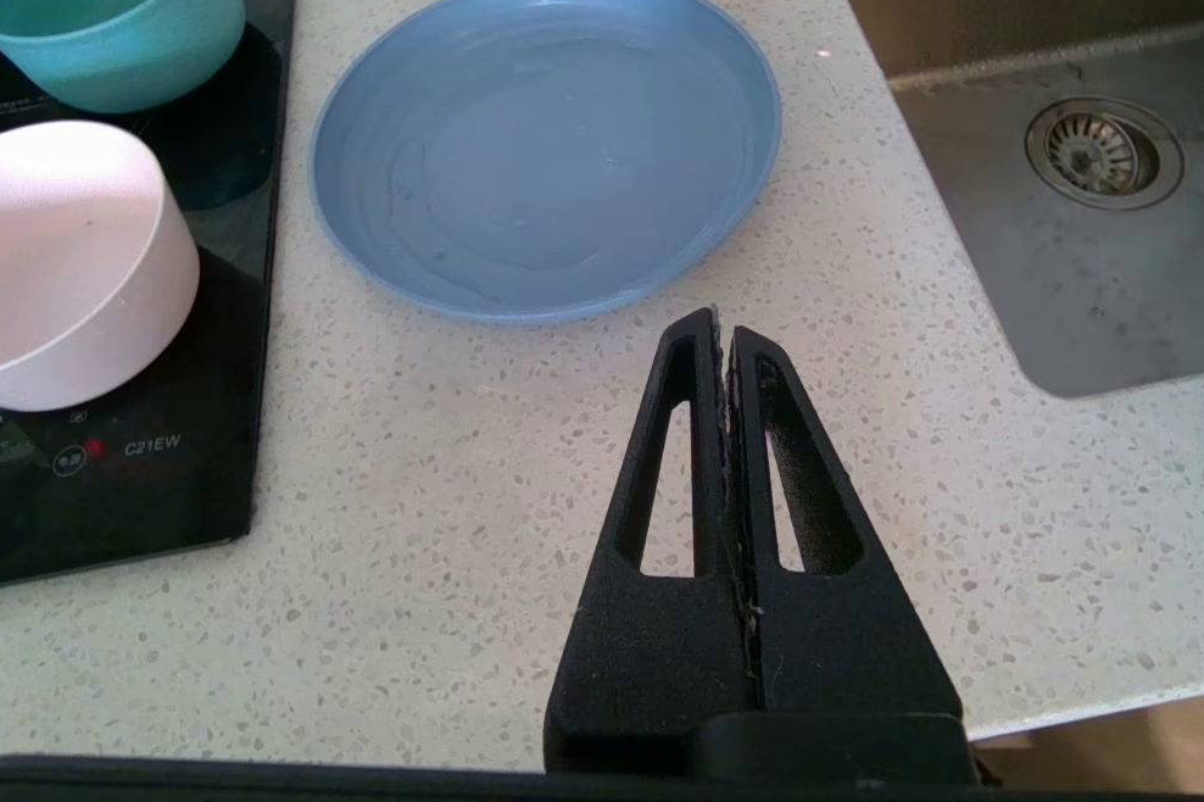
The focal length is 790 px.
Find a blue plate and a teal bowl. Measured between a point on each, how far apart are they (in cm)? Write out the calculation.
Blue plate: pixel (547, 133), depth ≈ 36.2 cm
Teal bowl: pixel (135, 32), depth ≈ 34.2 cm
Difference in the image plane ≈ 18.2 cm
Depth difference = 36.2 − 34.2 = 2.0 cm
Straight-line distance = √(difference in the image plane² + depth difference²) = √(18.2² + 2.0²) = 18.3 cm
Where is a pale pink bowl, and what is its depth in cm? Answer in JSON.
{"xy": [28, 255], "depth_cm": 33.2}
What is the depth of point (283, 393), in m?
0.307
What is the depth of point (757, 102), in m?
0.342
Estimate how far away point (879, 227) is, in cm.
32.9
